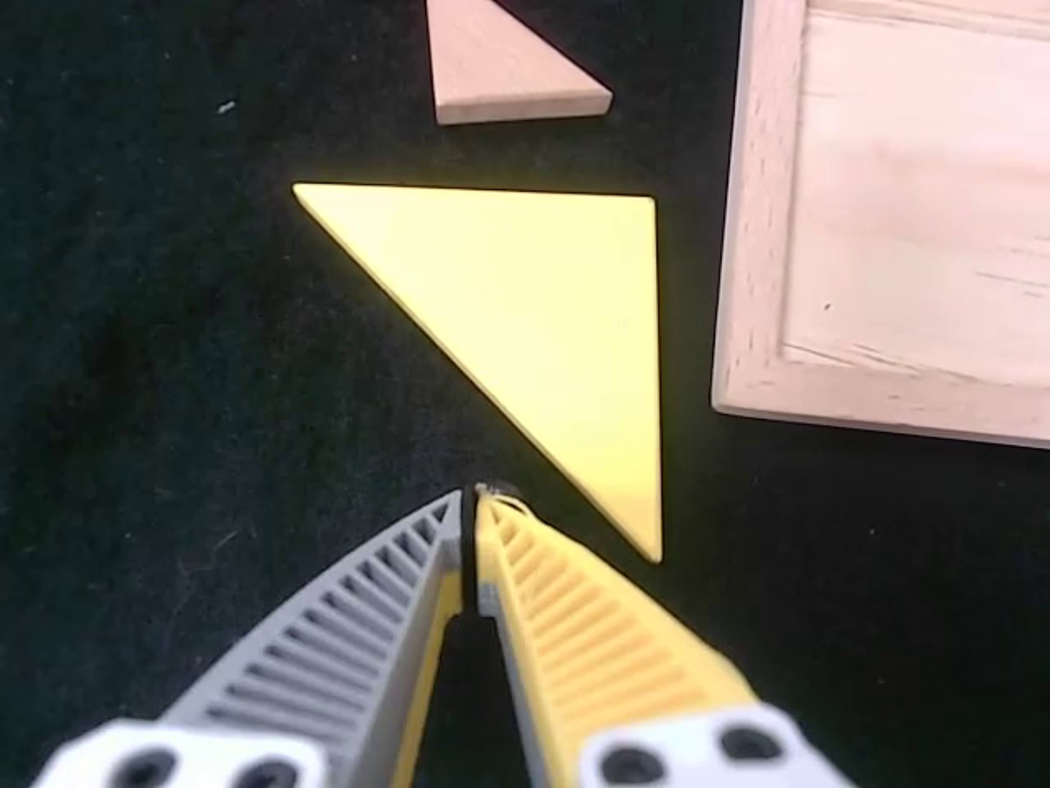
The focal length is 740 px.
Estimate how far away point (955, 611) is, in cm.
13.6
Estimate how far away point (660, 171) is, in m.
0.14
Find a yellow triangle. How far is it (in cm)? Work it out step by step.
Pixel: (542, 329)
Edges: (469, 379), (654, 199)
Size in pixels = √((654 - 469)² + (379 - 199)²) = 258 px
Real size ≈ 5.0 cm
Distance = focal length × real size / size in pixels = 740 × 5.0 / 258 = 14.3 cm
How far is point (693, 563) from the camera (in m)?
0.14
